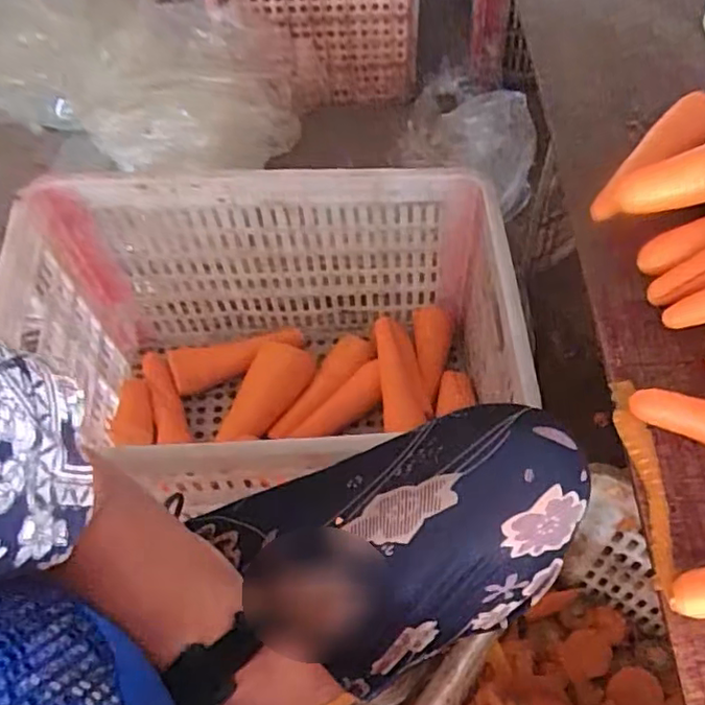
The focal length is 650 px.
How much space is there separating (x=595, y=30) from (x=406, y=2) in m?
0.489

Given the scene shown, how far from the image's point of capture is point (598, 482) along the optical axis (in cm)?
55.0

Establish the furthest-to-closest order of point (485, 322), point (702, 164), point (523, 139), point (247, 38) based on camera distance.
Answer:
point (247, 38)
point (523, 139)
point (485, 322)
point (702, 164)

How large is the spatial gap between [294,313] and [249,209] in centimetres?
19.2

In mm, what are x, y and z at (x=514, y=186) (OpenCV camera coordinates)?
(266, -259, 1061)

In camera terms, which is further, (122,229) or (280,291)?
(280,291)

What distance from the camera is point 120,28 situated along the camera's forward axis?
3.947 feet

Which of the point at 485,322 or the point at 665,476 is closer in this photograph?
the point at 665,476

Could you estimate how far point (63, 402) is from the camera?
333mm

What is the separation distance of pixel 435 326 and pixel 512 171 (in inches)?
11.85

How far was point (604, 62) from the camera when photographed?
0.792 meters

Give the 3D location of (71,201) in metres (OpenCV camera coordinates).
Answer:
(-0.295, -0.154, 0.795)

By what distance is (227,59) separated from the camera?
1.184m

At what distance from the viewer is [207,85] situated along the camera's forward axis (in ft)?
3.779

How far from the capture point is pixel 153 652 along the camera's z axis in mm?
337

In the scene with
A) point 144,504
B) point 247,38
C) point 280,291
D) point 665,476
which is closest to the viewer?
point 144,504

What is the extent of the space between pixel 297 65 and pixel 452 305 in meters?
0.533

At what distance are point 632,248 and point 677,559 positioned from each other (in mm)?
289

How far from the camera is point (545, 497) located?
0.378m

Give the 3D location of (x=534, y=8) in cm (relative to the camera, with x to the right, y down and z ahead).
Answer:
(21.4, -38.5, 78.4)

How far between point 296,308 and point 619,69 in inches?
19.97

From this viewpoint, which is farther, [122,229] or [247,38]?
[247,38]

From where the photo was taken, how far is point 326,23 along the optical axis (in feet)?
3.931
